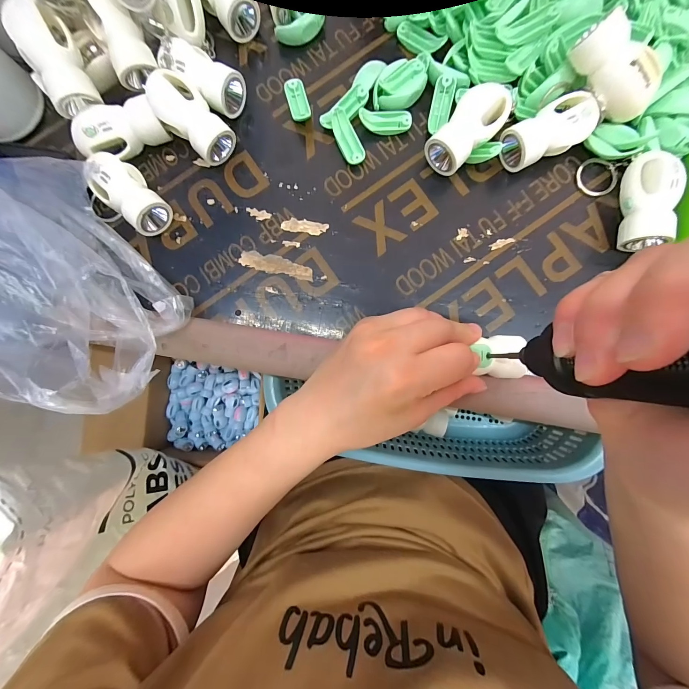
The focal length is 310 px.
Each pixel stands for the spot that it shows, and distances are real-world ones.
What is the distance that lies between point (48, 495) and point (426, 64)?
1.980ft

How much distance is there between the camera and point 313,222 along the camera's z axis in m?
0.244

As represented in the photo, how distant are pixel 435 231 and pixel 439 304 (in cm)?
5.9

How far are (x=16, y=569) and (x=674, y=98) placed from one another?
0.726 metres

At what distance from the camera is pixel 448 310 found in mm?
237

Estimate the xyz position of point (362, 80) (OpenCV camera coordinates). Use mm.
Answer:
(14, -203, 235)

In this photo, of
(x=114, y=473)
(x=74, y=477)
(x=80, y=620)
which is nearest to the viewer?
(x=80, y=620)

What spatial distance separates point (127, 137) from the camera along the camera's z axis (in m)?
0.230

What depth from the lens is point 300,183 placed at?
247mm

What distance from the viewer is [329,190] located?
0.245 meters

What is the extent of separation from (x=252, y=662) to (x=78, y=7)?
16.92 inches

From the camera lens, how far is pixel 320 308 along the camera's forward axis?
24.0cm

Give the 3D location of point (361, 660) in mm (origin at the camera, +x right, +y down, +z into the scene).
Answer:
(10, 182, 176)

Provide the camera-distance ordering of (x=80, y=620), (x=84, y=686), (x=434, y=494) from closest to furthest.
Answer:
(x=84, y=686) < (x=80, y=620) < (x=434, y=494)

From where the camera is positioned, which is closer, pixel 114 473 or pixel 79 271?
pixel 79 271

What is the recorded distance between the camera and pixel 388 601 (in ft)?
0.713

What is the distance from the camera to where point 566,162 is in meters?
0.240

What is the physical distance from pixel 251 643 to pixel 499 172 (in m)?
0.360

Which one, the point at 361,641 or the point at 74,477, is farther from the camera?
the point at 74,477

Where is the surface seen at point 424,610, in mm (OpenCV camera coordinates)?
(55, 184, 212)

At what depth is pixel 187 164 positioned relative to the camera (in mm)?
250

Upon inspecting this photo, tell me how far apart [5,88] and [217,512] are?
357mm
